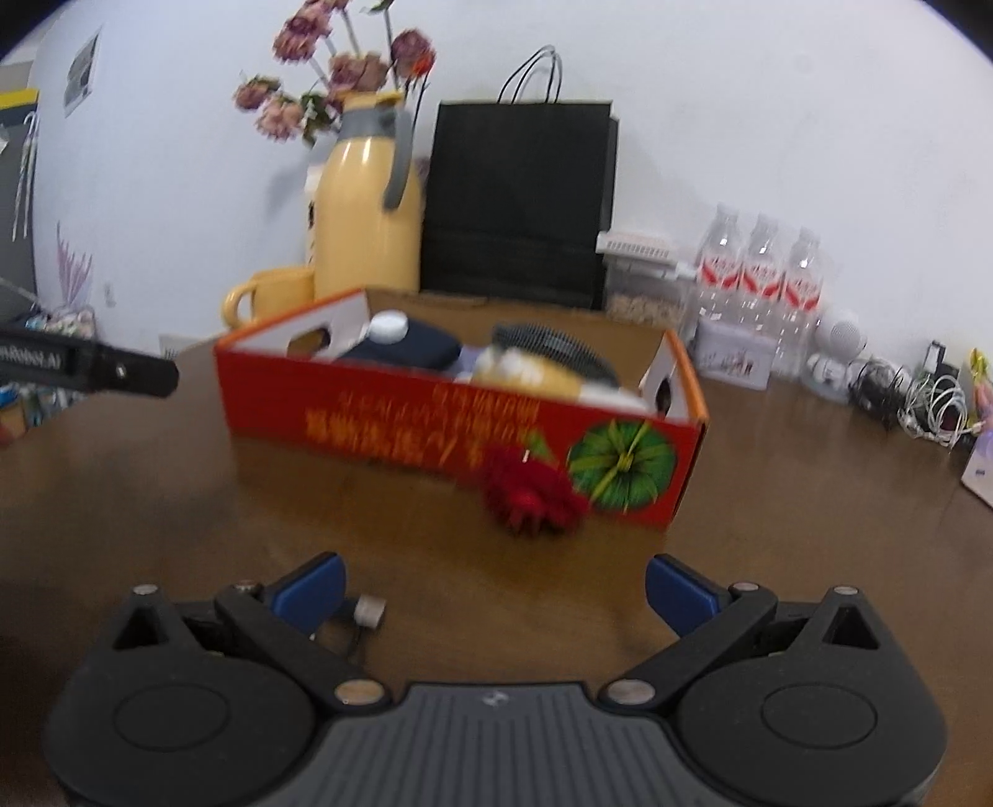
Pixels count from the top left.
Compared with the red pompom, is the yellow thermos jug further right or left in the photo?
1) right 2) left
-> 2) left
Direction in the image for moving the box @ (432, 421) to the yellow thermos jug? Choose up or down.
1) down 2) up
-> 2) up
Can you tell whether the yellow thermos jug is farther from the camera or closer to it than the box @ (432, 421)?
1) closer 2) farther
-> 2) farther
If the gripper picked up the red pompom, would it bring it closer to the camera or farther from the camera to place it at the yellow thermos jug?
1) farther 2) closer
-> 1) farther
